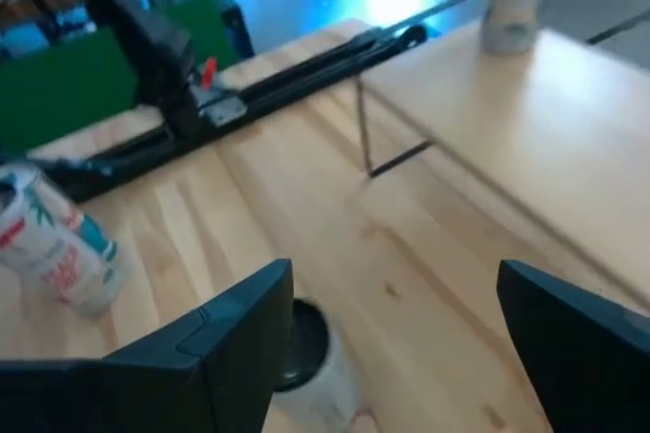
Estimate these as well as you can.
So how far away from us is the dark lid at (311, 336) in this picture in inches? -> That's 9 in.
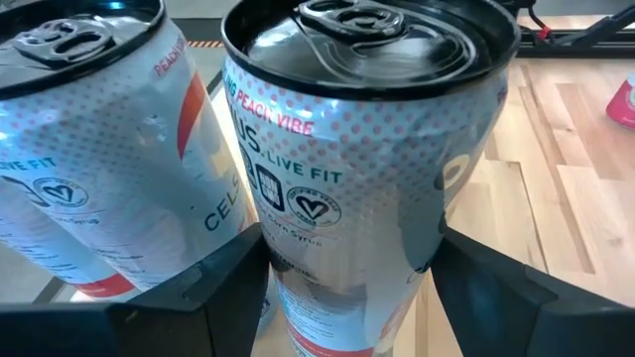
So how far away from us is the can at (358, 216) in this picture in inches? -> That's 3 in.
